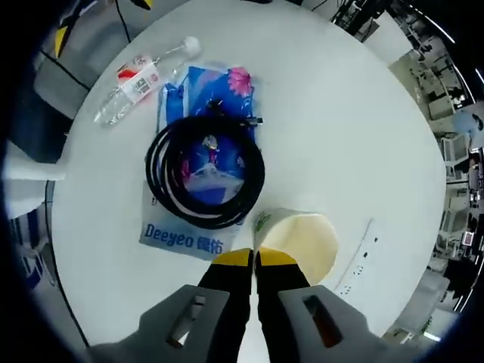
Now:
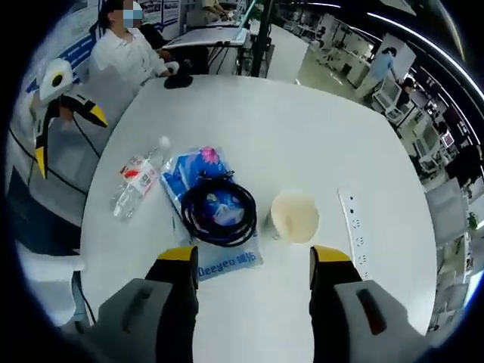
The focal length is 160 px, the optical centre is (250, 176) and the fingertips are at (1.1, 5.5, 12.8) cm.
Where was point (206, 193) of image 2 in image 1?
[205, 133]
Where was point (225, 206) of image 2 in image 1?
[215, 169]
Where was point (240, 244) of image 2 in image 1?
[214, 226]
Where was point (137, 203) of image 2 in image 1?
[123, 112]
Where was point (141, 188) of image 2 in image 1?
[133, 95]
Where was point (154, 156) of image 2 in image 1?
[169, 59]
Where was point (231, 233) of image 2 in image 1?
[206, 206]
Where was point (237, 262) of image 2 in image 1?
[195, 246]
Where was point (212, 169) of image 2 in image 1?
[232, 102]
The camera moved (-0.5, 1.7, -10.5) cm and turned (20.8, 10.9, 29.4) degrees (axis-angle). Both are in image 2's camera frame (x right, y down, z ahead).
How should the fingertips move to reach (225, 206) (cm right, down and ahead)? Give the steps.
Match in image 1: (215, 169)
Lens distortion: small
With the camera's turn undone = (215, 169) rotated by (-20.8, -10.9, -29.4) degrees = (196, 258)
Parallax in y = 258 − 206 = 52 px
Pixels from centre = 258 − 176 = 82 px
Depth = (focal length × move down − pixels from centre × move ahead) / parallax = (160 × 1.7 − 82 × (-10.5)) / 52 = (272 − (-861)) / 52 = 1133 / 52 = 21.8 cm
Right of the camera ≈ -3.5 cm
Down from the camera ≈ 4.2 cm
Offset = (right, down, depth) − fingertips = (-3.5, 4.2, 21.8) − (1.1, 5.5, 12.8) = (-4.6, -1.3, 9.0) cm
Between the fingers? no
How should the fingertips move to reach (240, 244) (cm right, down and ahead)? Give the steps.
Match in image 1: (214, 226)
Lens distortion: small
With the camera's turn undone = (214, 226) rotated by (-20.8, -10.9, -29.4) degrees = (225, 330)
Parallax in y = 330 − 244 = 86 px
Pixels from centre = 330 − 176 = 154 px
Depth = (focal length × move down − pixels from centre × move ahead) / parallax = (160 × 1.7 − 154 × (-10.5)) / 86 = (272 − (-1617)) / 86 = 1889 / 86 = 22.0 cm
Right of the camera ≈ -1.5 cm
Down from the camera ≈ 10.0 cm
Offset = (right, down, depth) − fingertips = (-1.5, 10.0, 22.0) − (1.1, 5.5, 12.8) = (-2.6, 4.5, 9.2) cm
Between the fingers? no
